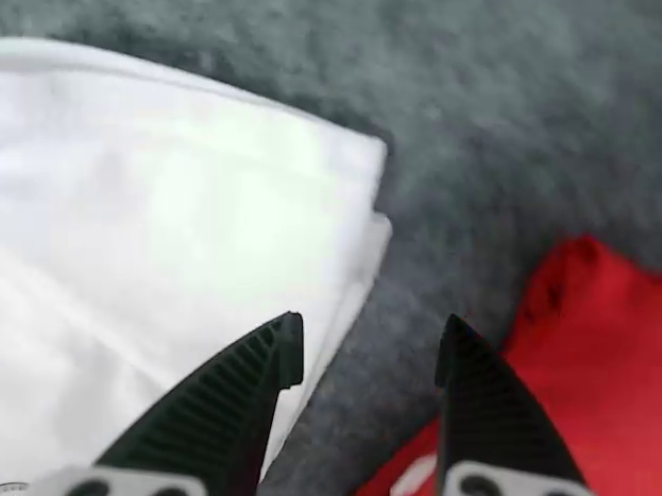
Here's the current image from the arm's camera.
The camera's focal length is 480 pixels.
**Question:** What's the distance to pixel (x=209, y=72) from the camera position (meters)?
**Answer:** 0.132

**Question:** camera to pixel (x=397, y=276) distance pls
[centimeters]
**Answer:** 15.6

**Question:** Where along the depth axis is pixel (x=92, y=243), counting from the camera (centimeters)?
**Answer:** 15.2

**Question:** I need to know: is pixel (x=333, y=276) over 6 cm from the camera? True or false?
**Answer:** true

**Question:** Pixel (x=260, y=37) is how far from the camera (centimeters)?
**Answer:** 12.8

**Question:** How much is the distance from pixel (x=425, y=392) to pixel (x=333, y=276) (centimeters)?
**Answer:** 5.8

